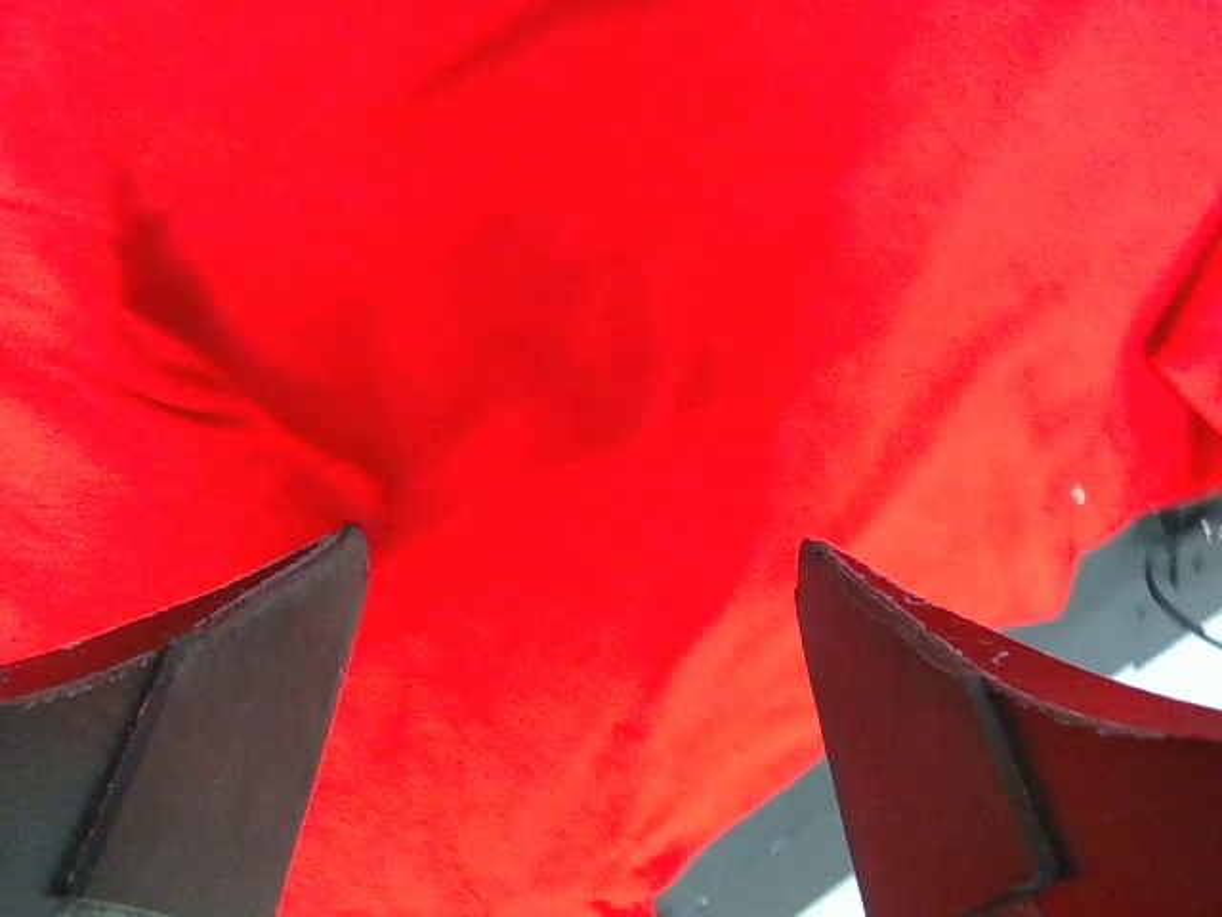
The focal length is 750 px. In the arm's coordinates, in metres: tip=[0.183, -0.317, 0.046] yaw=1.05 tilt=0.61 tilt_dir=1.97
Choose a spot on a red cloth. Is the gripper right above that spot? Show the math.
Red cloth: at (573, 287)
Going straight down, the gripper lands at: (528, 484)
Gap right in the image ≈ 0.011 m
Gap up in the image ≈ 0.047 m
Image right, in the arm's axes = (cos(yaw), sin(yaw)) = (cos(1.05), sin(1.05)) = (0.498, 0.867)
Image up, in the arm's axes = (-sin(yaw), cos(yaw)) = (-0.867, 0.498)
Move = gap right × image right + gap up × image up = 0.011 × (0.498, 0.867) + 0.047 × (-0.867, 0.498) = (-0.035, 0.033) m
Goal = tip + move = (0.183, -0.317) + (-0.035, 0.033) = (0.148, -0.284) m
Distance to move = √((-0.035)² + 0.033²) = 0.048 m
Lined up (within 0.02 m)? 0.048 ≥ 0.02, so no
